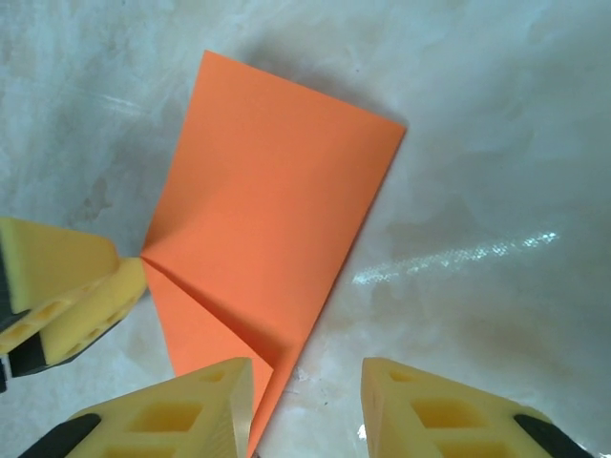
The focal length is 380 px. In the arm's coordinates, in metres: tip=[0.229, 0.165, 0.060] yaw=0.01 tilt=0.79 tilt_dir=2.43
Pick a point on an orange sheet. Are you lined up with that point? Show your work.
Orange sheet: at (281, 164)
Going straight down, the gripper lands at: (397, 334)
Error right in the picture ≈ -0.037 m
Error up in the picture ≈ 0.063 m
Picture right, in the arm's axes = (cos(yaw), sin(yaw)) = (cos(0.01), sin(0.01)) = (1.000, 0.010)
Picture up, in the arm's axes = (-sin(yaw), cos(yaw)) = (-0.010, 1.000)
Move = error right × picture right + error up × picture up = -0.037 × (1.000, 0.010) + 0.063 × (-0.010, 1.000) = (-0.038, 0.063) m
Goal = tip + move = (0.229, 0.165) + (-0.038, 0.063) = (0.191, 0.228) m
Length of the move = √((-0.038)² + 0.063²) = 0.074 m
Lined up (within 0.02 m)? 0.074 ≥ 0.02, so no
